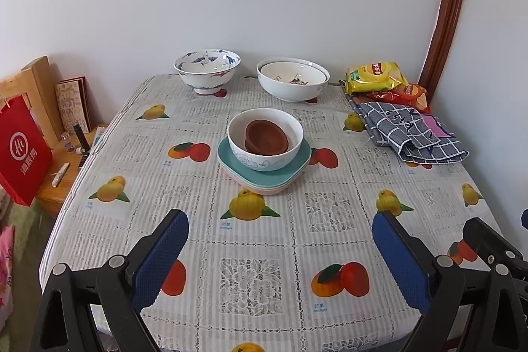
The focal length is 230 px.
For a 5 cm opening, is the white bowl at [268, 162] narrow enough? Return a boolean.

False

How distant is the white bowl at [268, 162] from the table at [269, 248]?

12.2 cm

